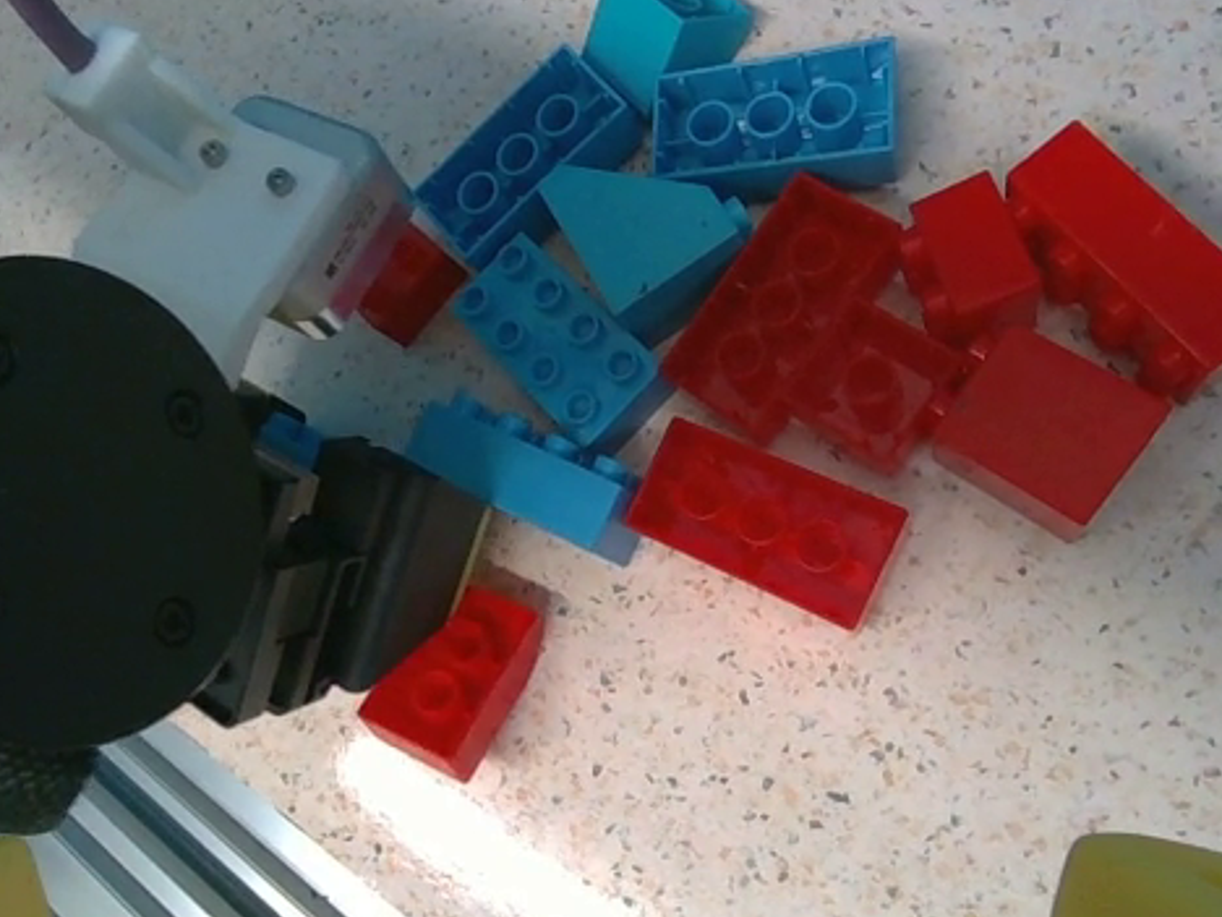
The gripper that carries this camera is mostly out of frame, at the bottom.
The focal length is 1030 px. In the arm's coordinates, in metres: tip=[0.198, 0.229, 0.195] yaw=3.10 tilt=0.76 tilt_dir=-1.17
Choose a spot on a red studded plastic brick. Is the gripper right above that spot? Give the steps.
Red studded plastic brick: at (774, 523)
Going straight down, the gripper lands at: (820, 784)
Offset right in the image ≈ -0.004 m
Offset up in the image ≈ 0.064 m
Image right, in the arm's axes = (cos(yaw), sin(yaw)) = (cos(3.10), sin(3.10)) = (-0.999, 0.042)
Image up, in the arm's axes = (-sin(yaw), cos(yaw)) = (-0.042, -0.999)
Move = offset right * image right + offset up * image up = -0.004 * (-0.999, 0.042) + 0.064 * (-0.042, -0.999) = (0.001, -0.064) m
New position = tip + move = (0.198, 0.229) + (0.001, -0.064) = (0.199, 0.165) m
Distance to move = sqrt(0.001^2 + (-0.064)^2) = 0.064 m
Lined up (within 0.02 m)? 0.064 >= 0.02, so no
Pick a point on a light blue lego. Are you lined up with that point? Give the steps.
Light blue lego: at (740, 129)
Going straight down, the gripper lands at: (820, 784)
Offset right in the image ≈ -0.006 m
Offset up in the image ≈ 0.175 m
Image right, in the arm's axes = (cos(yaw), sin(yaw)) = (cos(3.10), sin(3.10)) = (-0.999, 0.042)
Image up, in the arm's axes = (-sin(yaw), cos(yaw)) = (-0.042, -0.999)
Move = offset right * image right + offset up * image up = -0.006 * (-0.999, 0.042) + 0.175 * (-0.042, -0.999) = (-0.001, -0.175) m
New position = tip + move = (0.198, 0.229) + (-0.001, -0.175) = (0.197, 0.054) m
Distance to move = sqrt((-0.001)^2 + (-0.175)^2) = 0.175 m
Lined up (within 0.02 m)? 0.175 >= 0.02, so no
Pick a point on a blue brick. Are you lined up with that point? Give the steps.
Blue brick: at (565, 116)
Going straight down, the gripper lands at: (820, 784)
Offset right in the image ≈ -0.058 m
Offset up in the image ≈ 0.193 m
Image right, in the arm's axes = (cos(yaw), sin(yaw)) = (cos(3.10), sin(3.10)) = (-0.999, 0.042)
Image up, in the arm's axes = (-sin(yaw), cos(yaw)) = (-0.042, -0.999)
Move = offset right * image right + offset up * image up = -0.058 * (-0.999, 0.042) + 0.193 * (-0.042, -0.999) = (0.050, -0.195) m
New position = tip + move = (0.198, 0.229) + (0.050, -0.195) = (0.248, 0.034) m
Distance to move = sqrt(0.050^2 + (-0.195)^2) = 0.201 m
Lined up (within 0.02 m)? 0.201 >= 0.02, so no
